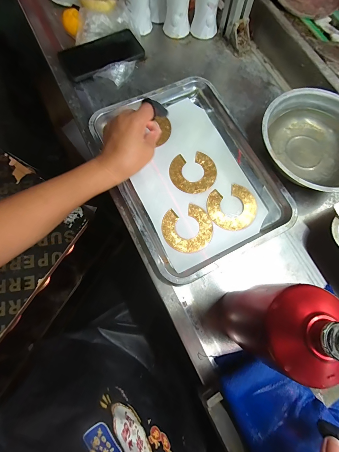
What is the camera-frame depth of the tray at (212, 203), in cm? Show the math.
Edges: (148, 93), (235, 251)
True size across the line of sight ≈ 31.9 cm
Size in pixels = sqrt((235 - 148)^2 + (251 - 93)^2) = 180 px
Focal length ≈ 230 px
Depth = focal length * true size / size in pixels = 230 * 31.9 / 180 = 40.8 cm
